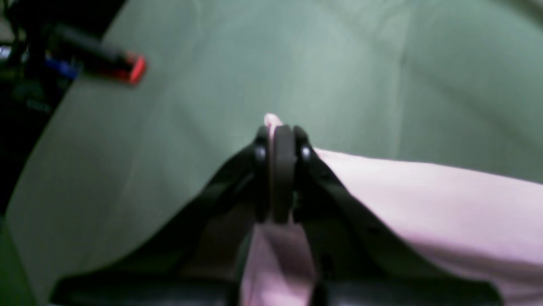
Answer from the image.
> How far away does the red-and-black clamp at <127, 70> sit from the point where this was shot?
24.8 cm.
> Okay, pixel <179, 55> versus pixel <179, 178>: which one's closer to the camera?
Pixel <179, 178>.
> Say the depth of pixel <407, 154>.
22.6 cm.
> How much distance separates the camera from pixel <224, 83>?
25.2 cm.
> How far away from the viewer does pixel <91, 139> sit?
22.9 cm.
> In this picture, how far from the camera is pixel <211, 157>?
22.4 cm.
